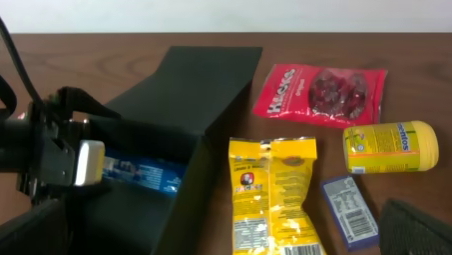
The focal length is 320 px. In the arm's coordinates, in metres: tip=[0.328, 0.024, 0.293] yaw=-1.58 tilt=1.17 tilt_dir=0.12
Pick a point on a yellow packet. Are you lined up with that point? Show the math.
Yellow packet: at (278, 249)
Where the gripper would land if it went straight down: below the picture
Gap right in the picture ≈ -0.016 m
Gap up in the picture ≈ 0.077 m
Picture right, in the arm's axes = (cos(yaw), sin(yaw)) = (cos(-1.58), sin(-1.58)) = (-0.009, -1.000)
Picture up, in the arm's axes = (-sin(yaw), cos(yaw)) = (1.000, -0.009)
Move = gap right × picture right + gap up × picture up = -0.016 × (-0.009, -1.000) + 0.077 × (1.000, -0.009) = (0.077, 0.015) m
New position = tip + move = (0.328, 0.024) + (0.077, 0.015) = (0.405, 0.039) m
Length of the move = √(0.077² + 0.015²) = 0.078 m
Lined up (within 0.02 m)? 0.078 ≥ 0.02, so no
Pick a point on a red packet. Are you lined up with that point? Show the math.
Red packet: at (330, 97)
Where the gripper would land if it went straight down: below the picture
Gap right in the picture ≈ 0.078 m
Gap up in the picture ≈ 0.266 m
Picture right, in the arm's axes = (cos(yaw), sin(yaw)) = (cos(-1.58), sin(-1.58)) = (-0.009, -1.000)
Picture up, in the arm's axes = (-sin(yaw), cos(yaw)) = (1.000, -0.009)
Move = gap right × picture right + gap up × picture up = 0.078 × (-0.009, -1.000) + 0.266 × (1.000, -0.009) = (0.265, -0.080) m
New position = tip + move = (0.328, 0.024) + (0.265, -0.080) = (0.593, -0.056) m
Length of the move = √(0.265² + (-0.080)²) = 0.277 m
Lined up (within 0.02 m)? 0.277 ≥ 0.02, so no
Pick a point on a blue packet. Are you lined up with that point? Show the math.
Blue packet: at (157, 174)
Where the gripper would land if it went straight down: below the picture
Gap right in the picture ≈ -0.167 m
Gap up in the picture ≈ 0.182 m
Picture right, in the arm's axes = (cos(yaw), sin(yaw)) = (cos(-1.58), sin(-1.58)) = (-0.009, -1.000)
Picture up, in the arm's axes = (-sin(yaw), cos(yaw)) = (1.000, -0.009)
Move = gap right × picture right + gap up × picture up = -0.167 × (-0.009, -1.000) + 0.182 × (1.000, -0.009) = (0.184, 0.165) m
New position = tip + move = (0.328, 0.024) + (0.184, 0.165) = (0.512, 0.189) m
Length of the move = √(0.184² + 0.165²) = 0.247 m
Lined up (within 0.02 m)? 0.247 ≥ 0.02, so no
